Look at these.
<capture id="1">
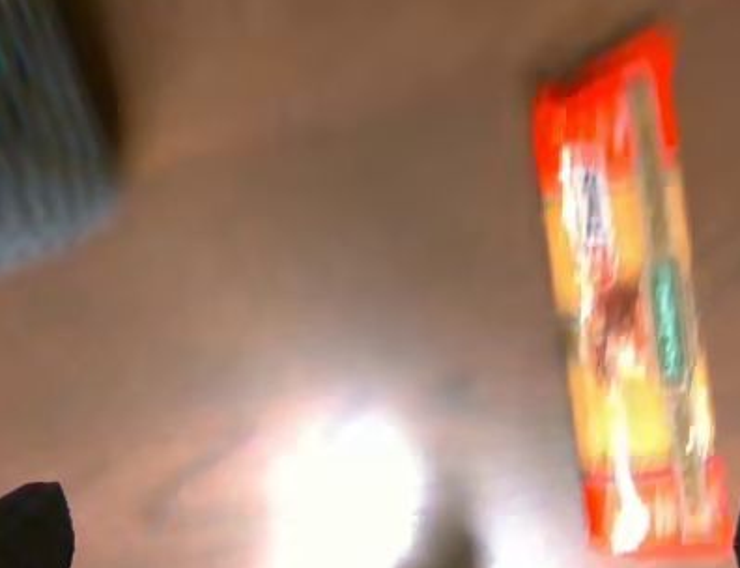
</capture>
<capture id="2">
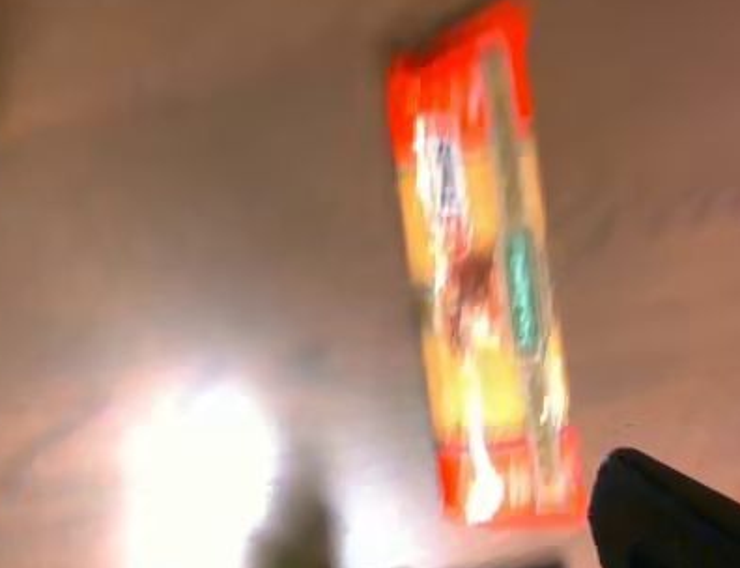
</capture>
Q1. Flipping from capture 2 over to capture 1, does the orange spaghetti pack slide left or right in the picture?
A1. right

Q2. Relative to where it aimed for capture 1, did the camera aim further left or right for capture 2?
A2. right

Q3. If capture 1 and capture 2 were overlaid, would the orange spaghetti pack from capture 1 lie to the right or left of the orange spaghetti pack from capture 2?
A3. right

